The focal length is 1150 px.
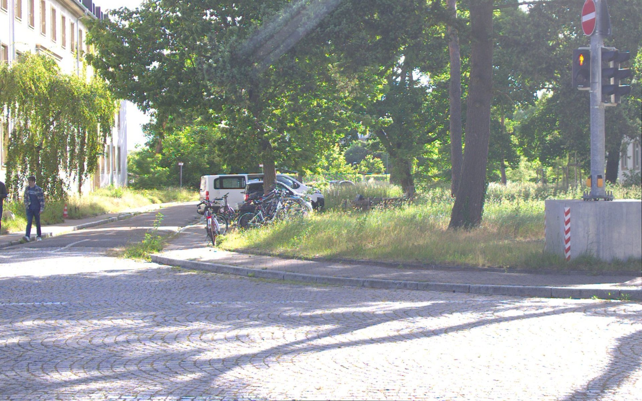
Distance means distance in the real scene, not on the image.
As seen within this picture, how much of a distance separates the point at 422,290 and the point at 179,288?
349 cm

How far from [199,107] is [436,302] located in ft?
80.1

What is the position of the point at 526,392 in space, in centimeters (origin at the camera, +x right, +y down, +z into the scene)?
(148, 139, 816)

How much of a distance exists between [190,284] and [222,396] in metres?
8.91

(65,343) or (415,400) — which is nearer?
(415,400)

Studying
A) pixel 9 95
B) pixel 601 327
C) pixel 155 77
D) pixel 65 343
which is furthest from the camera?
pixel 9 95

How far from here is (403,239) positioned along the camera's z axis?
22.5 m

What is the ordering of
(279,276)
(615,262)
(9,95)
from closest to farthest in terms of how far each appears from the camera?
(615,262) < (279,276) < (9,95)

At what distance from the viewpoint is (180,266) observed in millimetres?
20832

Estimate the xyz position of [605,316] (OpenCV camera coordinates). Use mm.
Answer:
(3099, 1288, 12398)

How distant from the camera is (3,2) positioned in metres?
49.5

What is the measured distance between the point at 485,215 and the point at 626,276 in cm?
894

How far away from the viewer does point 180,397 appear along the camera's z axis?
7972 mm

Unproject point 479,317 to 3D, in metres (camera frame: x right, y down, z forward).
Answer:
(1.72, 1.29, 12.26)

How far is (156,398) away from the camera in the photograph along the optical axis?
26.3 ft

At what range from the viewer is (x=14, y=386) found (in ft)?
27.7

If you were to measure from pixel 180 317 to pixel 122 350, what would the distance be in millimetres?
2398

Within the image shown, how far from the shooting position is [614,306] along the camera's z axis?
45.3 ft

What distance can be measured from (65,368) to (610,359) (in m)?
4.47

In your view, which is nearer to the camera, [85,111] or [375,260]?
[375,260]

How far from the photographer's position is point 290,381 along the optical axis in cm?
858

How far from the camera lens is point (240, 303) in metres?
14.0

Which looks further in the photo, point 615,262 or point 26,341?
point 615,262
